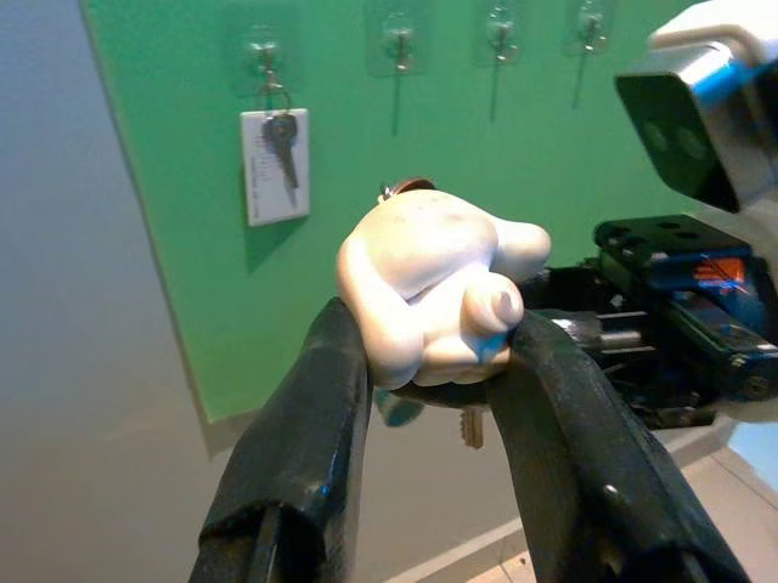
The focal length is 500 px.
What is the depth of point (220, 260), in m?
0.404
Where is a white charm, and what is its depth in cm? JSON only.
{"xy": [426, 286], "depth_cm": 9.2}
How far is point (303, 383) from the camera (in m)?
0.071
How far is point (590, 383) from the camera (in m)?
0.073
